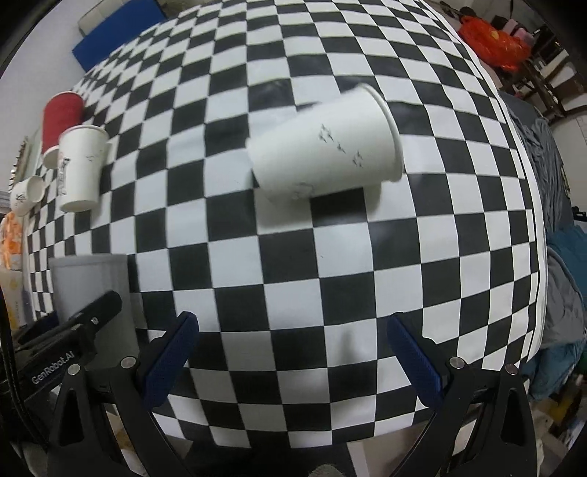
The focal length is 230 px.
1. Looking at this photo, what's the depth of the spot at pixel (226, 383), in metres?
Approximately 0.181 metres
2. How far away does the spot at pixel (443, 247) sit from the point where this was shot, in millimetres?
Approximately 166 millimetres
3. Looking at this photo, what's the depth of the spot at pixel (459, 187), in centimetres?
Approximately 16.4 centimetres
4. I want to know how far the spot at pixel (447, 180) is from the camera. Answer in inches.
Approximately 6.5 inches
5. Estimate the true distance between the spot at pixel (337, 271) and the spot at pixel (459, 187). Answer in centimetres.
Approximately 14.3 centimetres
